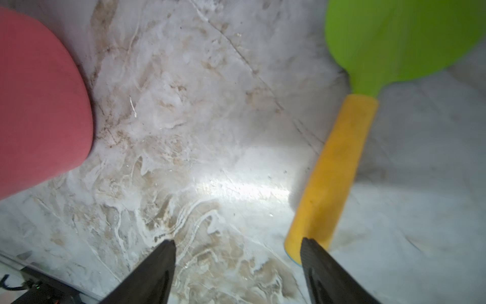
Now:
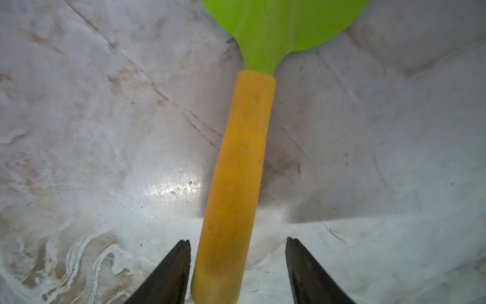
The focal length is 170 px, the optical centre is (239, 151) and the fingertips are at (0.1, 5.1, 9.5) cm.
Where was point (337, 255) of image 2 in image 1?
[411, 264]
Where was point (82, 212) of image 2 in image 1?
[200, 181]
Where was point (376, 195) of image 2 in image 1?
[464, 211]
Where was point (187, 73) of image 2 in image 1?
[302, 92]
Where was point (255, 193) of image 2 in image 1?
[350, 182]
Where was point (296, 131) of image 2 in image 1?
[385, 143]
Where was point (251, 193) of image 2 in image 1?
[347, 182]
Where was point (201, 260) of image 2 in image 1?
[299, 225]
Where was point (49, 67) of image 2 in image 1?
[210, 83]
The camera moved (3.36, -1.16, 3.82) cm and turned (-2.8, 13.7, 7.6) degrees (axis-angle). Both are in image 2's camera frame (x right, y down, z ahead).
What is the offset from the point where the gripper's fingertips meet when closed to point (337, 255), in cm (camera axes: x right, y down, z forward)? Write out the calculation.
Match in image 1: (411, 264)
Lens distortion: small
Without the rotation = (411, 264) rotated by (2.8, -13.7, -7.6) degrees = (350, 217)
Parallax in y = 217 − 255 = -38 px
Pixels from centre = 217 − 151 = 66 px
Depth = (focal length × move down − pixels from centre × move ahead) ÷ parallax = (170 × (-1.16) − 66 × 3.82) ÷ (-38) = (-197.2 − 252.12) ÷ (-38) = -449.32 ÷ (-38) = 11.8 cm
Right of the camera ≈ 6.8 cm
Down from the camera ≈ 6.7 cm
From the fingertips = (right, down, depth) − fingertips = (6.8, 6.7, 11.8) − (0.1, 5.1, 9.5) = (6.7, 1.6, 2.3) cm
Between the fingers? no
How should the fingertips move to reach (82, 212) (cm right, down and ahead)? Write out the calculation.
Match in image 1: (200, 181)
Lens distortion: small
Without the rotation = (200, 181) rotated by (2.8, -13.7, -7.6) degrees = (159, 183)
Parallax in x = 159 − 82 = 77 px
Pixels from centre = 159 − 239 = -80 px
Depth = (focal length × move right − pixels from centre × move ahead) ÷ parallax = (170 × 3.36 − (-80) × 3.82) ÷ 77 = (571.2 − (-305.6)) ÷ 77 = 876.8 ÷ 77 = 11.4 cm
Right of the camera ≈ -10.5 cm
Down from the camera ≈ 3.8 cm
From the fingertips = (right, down, depth) − fingertips = (-10.5, 3.8, 11.4) − (0.1, 5.1, 9.5) = (-10.6, -1.3, 1.9) cm
Between the fingers? no
